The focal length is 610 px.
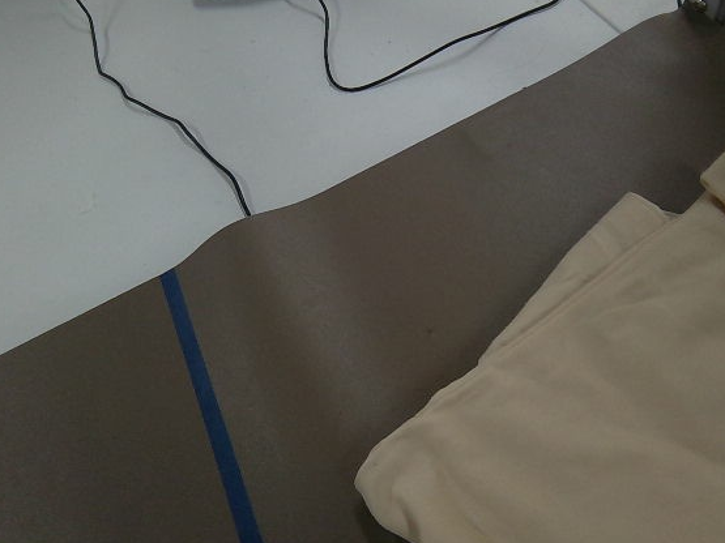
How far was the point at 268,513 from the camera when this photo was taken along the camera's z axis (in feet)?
0.943

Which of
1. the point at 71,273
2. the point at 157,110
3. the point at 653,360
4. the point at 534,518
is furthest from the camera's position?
the point at 157,110

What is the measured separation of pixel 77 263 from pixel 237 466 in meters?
0.316

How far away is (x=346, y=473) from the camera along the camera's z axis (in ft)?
0.949

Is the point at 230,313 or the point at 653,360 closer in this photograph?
the point at 653,360

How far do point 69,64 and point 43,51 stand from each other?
54mm

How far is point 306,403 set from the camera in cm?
31.0

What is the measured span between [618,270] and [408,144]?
0.264 metres

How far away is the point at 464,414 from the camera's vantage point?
0.278 m

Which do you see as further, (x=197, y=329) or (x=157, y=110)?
(x=157, y=110)

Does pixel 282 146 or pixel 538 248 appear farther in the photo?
pixel 282 146

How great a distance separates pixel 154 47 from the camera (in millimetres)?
666

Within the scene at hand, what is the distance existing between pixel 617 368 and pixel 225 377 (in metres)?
0.198

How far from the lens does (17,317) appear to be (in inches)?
20.48

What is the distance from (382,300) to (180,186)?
0.301 metres

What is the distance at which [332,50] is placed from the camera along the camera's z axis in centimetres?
59.8

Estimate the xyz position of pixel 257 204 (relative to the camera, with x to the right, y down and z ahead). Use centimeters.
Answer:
(-8.9, -5.8, 52.4)

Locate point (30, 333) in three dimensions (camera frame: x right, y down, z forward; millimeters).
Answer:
(-273, 51, 508)

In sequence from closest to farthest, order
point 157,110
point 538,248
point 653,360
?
point 653,360 → point 538,248 → point 157,110

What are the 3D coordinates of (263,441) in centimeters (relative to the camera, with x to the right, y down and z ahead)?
(-4.9, 8.5, 30.5)

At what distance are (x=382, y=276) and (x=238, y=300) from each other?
8.4 cm

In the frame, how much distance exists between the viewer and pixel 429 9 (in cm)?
59.6

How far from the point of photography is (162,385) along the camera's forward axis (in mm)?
334
